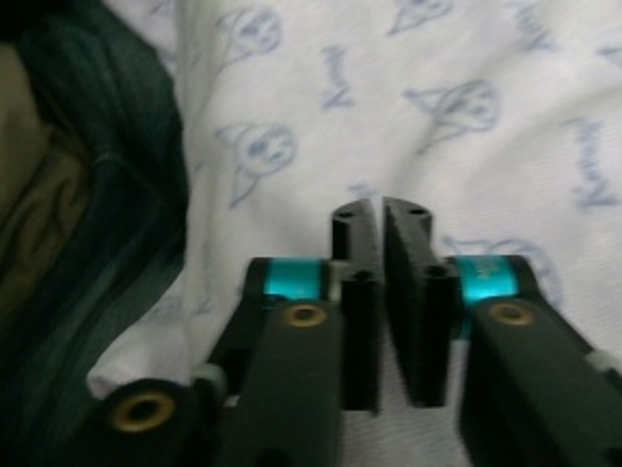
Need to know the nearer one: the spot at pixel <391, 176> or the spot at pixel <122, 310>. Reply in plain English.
The spot at pixel <391, 176> and the spot at pixel <122, 310> differ in depth, and the closer of them is the spot at pixel <391, 176>.

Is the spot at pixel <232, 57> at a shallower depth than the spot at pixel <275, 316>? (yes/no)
No

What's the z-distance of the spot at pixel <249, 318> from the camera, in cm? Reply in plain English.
In this image, the depth of the spot at pixel <249, 318> is roughly 8.1 cm.

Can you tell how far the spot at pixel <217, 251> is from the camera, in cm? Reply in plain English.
Seen from the camera, the spot at pixel <217, 251> lies at a depth of 16.1 cm.

